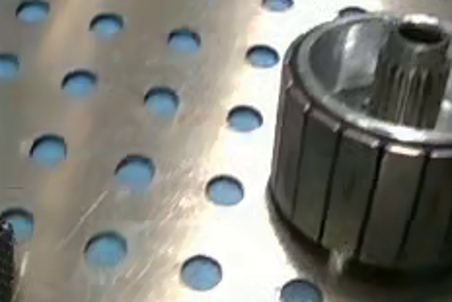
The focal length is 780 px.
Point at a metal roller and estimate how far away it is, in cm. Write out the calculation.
Pixel: (408, 125)
Edge pixels: (356, 260), (436, 18)
Size in pixels = sqrt((436 - 356)^2 + (260 - 18)^2) = 255 px
Actual size ≈ 3.6 cm
Depth = focal length * actual size / size in pixels = 780 * 3.6 / 255 = 11.0 cm
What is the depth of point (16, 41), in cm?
14.7
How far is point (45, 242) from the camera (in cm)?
11.9
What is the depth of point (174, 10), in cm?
15.3
